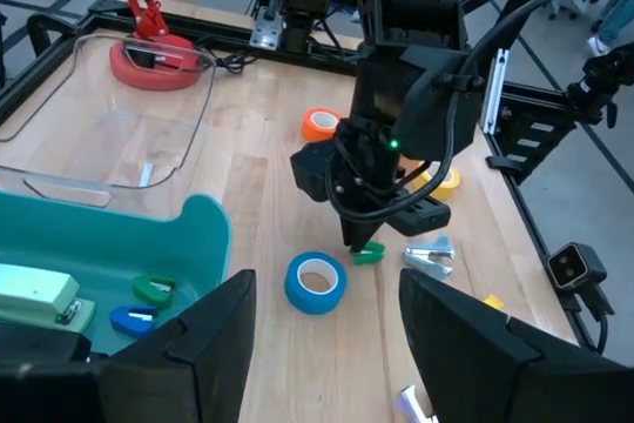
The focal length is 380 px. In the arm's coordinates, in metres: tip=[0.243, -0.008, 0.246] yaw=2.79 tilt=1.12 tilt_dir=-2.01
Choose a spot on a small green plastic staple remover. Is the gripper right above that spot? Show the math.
Small green plastic staple remover: pixel (369, 249)
Where the gripper would land: below the picture
Error right in the picture ~ 0.122 m
Error up in the picture ~ 0.209 m
Picture right, in the arm's axes = (cos(yaw), sin(yaw)) = (cos(2.79), sin(2.79)) = (-0.939, 0.344)
Picture up, in the arm's axes = (-sin(yaw), cos(yaw)) = (-0.344, -0.939)
Move = error right * picture right + error up * picture up = 0.122 * (-0.939, 0.344) + 0.209 * (-0.344, -0.939) = (-0.186, -0.154) m
New position = tip + move = (0.243, -0.008) + (-0.186, -0.154) = (0.057, -0.162) m
Distance to move = sqrt((-0.186)**2 + (-0.154)**2) = 0.241 m
Lined up (within 0.02 m)? 0.241 >= 0.02, so no
